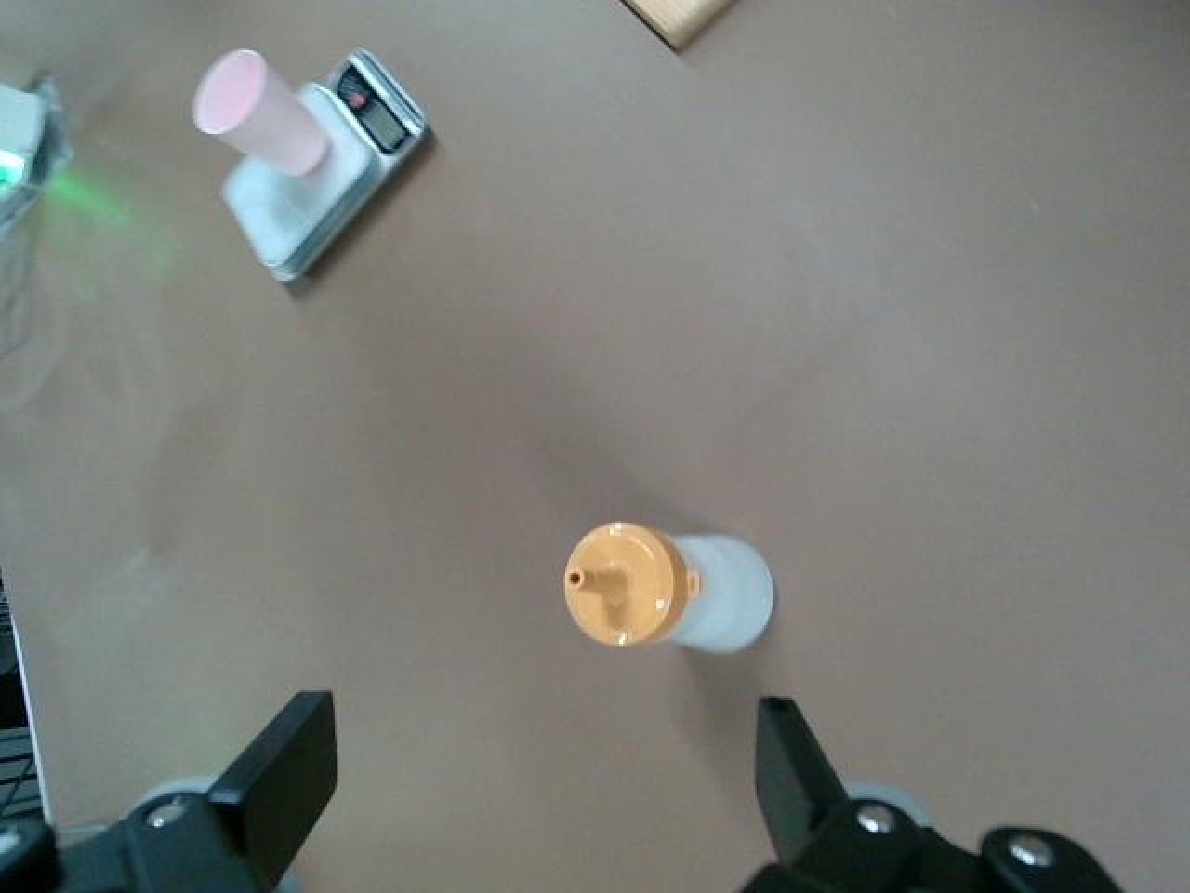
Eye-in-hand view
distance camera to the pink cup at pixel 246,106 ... 57.2 cm
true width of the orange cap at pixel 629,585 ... 5.5 cm
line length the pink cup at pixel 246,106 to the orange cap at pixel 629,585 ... 51.8 cm
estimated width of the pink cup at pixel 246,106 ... 6.6 cm
